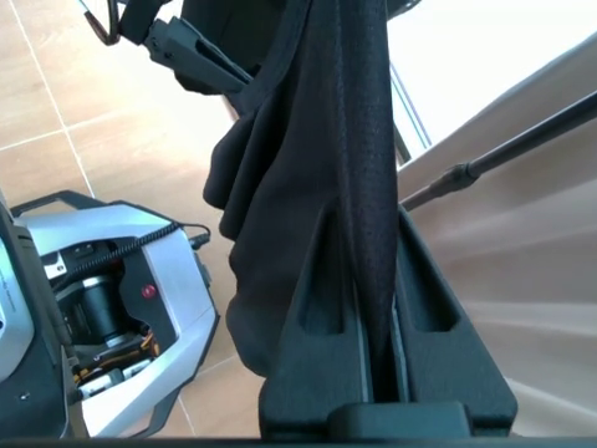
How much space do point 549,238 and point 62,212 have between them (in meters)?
1.031

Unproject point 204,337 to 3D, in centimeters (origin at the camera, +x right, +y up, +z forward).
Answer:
(-21.3, -26.2, 93.4)

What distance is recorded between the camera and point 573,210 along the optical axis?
628mm

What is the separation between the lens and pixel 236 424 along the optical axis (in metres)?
1.160

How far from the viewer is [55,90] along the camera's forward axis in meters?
1.170

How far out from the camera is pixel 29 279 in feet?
1.177

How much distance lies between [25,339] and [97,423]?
2.058ft

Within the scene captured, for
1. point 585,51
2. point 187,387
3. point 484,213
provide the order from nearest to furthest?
point 585,51 → point 484,213 → point 187,387

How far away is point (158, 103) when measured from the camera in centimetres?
120.6

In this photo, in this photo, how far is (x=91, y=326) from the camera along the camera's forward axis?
3.022ft

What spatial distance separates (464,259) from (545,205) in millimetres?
333

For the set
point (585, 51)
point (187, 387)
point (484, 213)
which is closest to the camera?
point (585, 51)

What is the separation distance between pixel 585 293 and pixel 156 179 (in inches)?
42.38

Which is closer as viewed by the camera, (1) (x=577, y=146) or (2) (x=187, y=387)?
(1) (x=577, y=146)

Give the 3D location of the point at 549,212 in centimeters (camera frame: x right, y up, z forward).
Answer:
(44.8, 2.1, 67.6)

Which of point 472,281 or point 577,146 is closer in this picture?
point 577,146

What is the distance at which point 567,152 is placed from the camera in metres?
0.583

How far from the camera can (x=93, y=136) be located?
116.4cm

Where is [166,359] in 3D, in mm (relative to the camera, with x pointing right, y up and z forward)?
(-292, -301, 910)

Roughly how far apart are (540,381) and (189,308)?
83.6 centimetres

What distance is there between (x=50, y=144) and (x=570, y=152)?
1.238m

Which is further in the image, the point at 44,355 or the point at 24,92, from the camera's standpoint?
the point at 24,92

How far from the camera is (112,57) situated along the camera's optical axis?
120.8 cm
